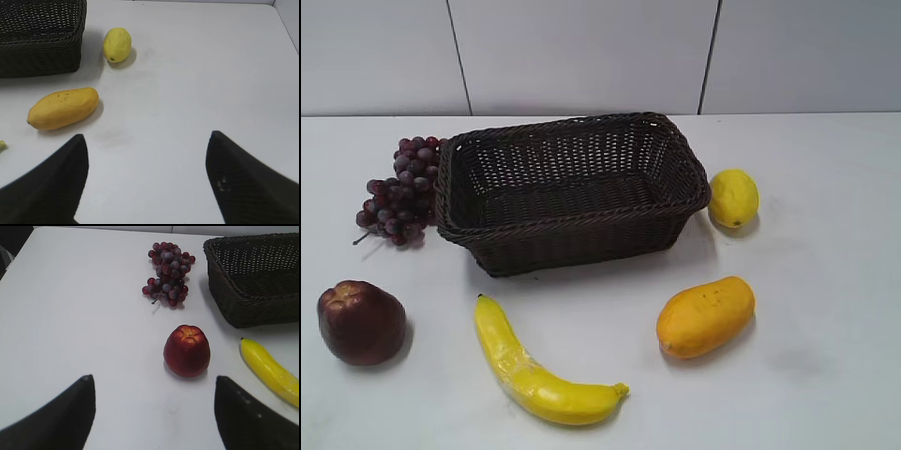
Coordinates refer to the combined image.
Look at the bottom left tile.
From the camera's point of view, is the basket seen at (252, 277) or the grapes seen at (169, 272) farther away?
The basket.
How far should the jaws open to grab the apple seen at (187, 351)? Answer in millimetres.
72 mm.
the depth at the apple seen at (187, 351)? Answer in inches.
13 in.
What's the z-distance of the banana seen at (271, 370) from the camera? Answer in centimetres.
36 cm.
